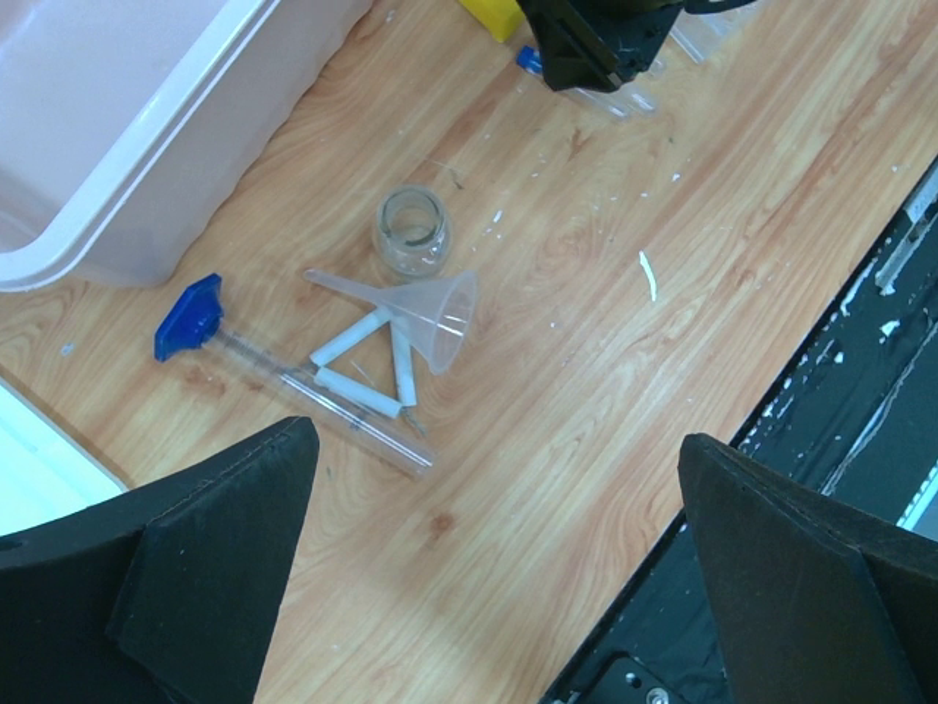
(1) If the camera image were mistakenly flipped horizontally, would the blue cap @ (191, 323) appear to the right or left of the gripper?
Solution: right
(2) Which of the gripper's sides, left or right, faces the blue cap @ (191, 323) from the wrist camera's view?
Solution: left
(3) If a tool sits on the left side of the funnel in the camera's view and pushes it sideways, will the funnel move away from the gripper?
Solution: no
